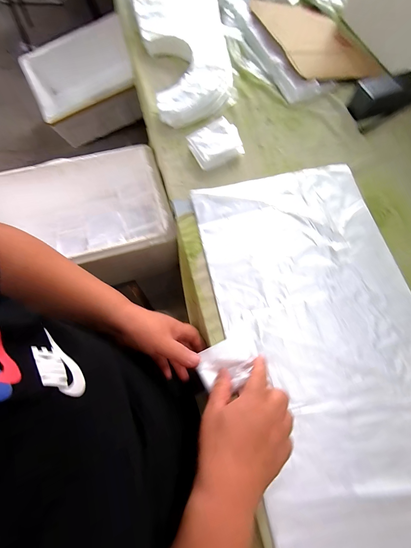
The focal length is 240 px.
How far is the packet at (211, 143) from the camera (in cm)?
47.1
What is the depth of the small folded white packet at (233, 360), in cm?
34.2
